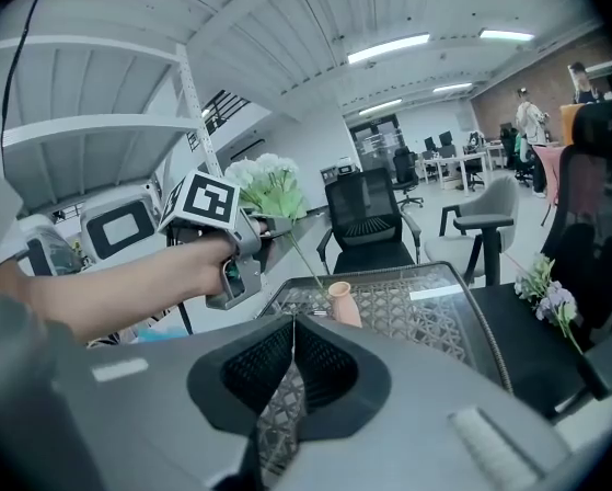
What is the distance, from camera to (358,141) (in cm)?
433.7

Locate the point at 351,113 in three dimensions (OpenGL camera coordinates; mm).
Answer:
(1302, 3575, -3677)

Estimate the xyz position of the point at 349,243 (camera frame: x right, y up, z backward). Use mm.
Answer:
(328, 11, -1221)

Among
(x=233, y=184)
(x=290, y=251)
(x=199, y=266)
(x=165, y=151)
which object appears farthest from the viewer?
(x=290, y=251)

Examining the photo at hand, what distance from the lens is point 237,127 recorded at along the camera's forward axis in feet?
9.638

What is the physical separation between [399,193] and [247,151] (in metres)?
4.147

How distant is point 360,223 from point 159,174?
4.605ft

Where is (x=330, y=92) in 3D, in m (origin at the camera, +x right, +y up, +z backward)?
(0.570, 3.317, -2.774)

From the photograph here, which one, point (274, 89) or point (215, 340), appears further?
point (274, 89)

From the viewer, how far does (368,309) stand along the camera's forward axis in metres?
0.427

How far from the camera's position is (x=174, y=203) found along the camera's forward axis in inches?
5.58

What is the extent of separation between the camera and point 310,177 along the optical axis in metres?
4.056

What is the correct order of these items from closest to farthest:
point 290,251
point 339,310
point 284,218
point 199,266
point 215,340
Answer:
1. point 215,340
2. point 199,266
3. point 284,218
4. point 339,310
5. point 290,251

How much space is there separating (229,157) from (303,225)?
3180 millimetres

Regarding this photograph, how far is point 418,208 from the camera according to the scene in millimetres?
2706

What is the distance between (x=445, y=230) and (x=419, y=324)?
3.069ft

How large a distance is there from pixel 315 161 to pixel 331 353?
173.34 inches

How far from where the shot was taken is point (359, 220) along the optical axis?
1118 millimetres

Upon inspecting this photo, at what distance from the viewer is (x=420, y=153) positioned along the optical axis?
364.3 cm

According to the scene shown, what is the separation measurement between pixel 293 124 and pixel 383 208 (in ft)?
12.870

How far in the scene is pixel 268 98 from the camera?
2.139 metres

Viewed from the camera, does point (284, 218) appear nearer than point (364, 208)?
Yes
